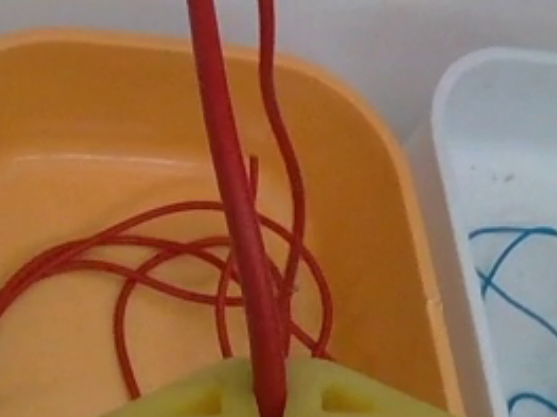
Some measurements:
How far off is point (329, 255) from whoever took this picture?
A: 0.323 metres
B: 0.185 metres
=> A
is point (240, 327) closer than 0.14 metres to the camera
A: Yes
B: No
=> B
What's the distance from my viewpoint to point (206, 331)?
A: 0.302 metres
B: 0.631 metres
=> A
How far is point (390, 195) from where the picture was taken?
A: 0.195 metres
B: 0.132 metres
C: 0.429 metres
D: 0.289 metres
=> D
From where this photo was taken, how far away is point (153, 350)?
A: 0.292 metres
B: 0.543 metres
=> A
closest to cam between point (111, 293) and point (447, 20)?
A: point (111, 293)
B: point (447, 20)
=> A
